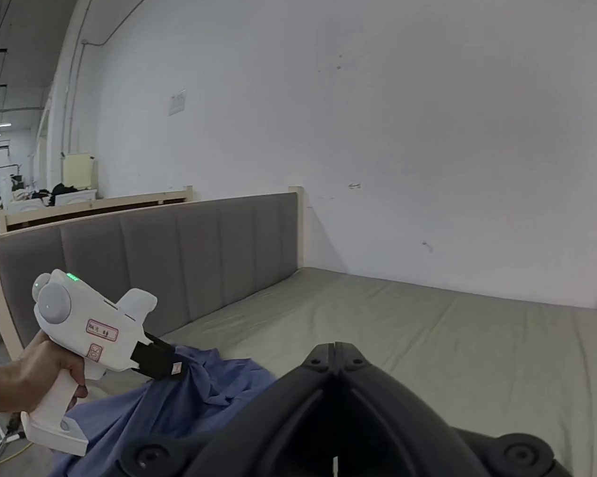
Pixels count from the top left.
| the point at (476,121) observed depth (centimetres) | 77 |
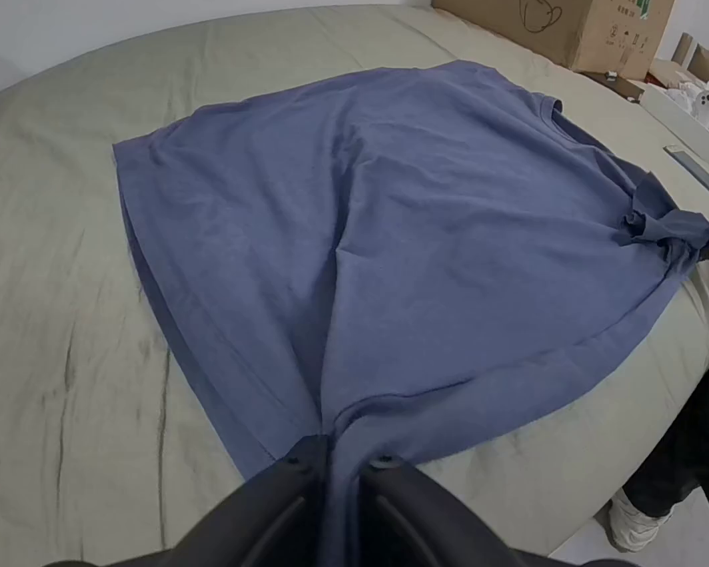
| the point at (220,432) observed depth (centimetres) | 20 |
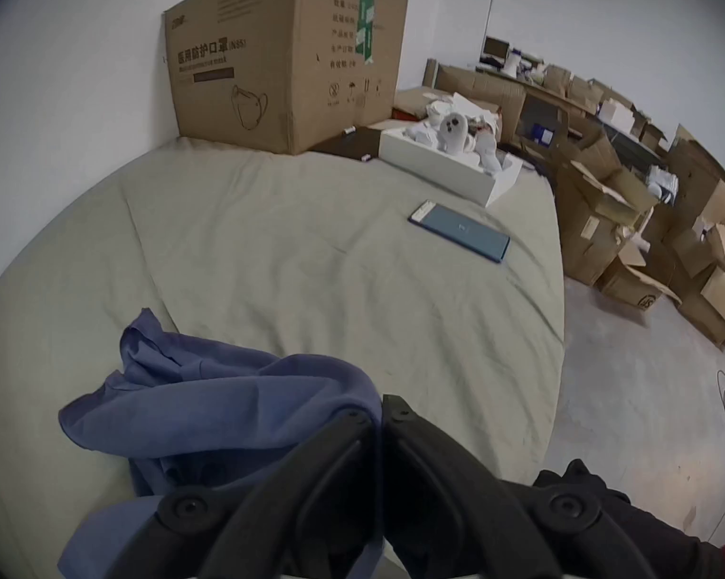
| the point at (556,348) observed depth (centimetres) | 27 |
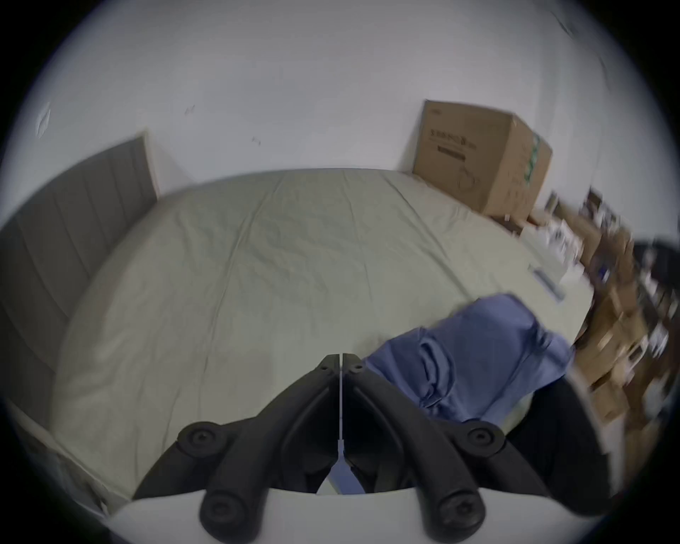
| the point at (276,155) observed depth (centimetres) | 87 |
